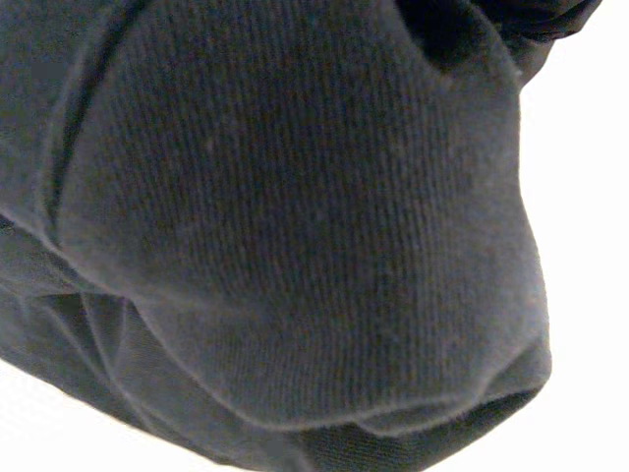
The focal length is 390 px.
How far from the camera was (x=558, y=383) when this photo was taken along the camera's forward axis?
0.502 meters

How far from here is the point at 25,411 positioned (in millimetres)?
405

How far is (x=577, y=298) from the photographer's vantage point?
529mm

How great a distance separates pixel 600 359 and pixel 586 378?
31 mm

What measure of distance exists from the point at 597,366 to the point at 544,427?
113 millimetres

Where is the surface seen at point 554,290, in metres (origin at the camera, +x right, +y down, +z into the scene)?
(0.334, 0.079, 0.526)

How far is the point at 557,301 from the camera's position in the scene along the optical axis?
0.524 metres

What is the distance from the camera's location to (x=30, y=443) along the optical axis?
39.6 cm

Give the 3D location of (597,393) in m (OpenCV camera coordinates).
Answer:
(0.382, 0.215, 0.512)

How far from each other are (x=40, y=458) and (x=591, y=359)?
67.7 centimetres

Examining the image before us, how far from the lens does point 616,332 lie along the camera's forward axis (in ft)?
1.730

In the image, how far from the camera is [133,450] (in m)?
0.408

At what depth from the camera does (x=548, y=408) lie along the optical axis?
0.495 meters

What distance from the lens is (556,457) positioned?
475mm

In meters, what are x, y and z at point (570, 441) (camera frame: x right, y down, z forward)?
(0.328, 0.263, 0.485)
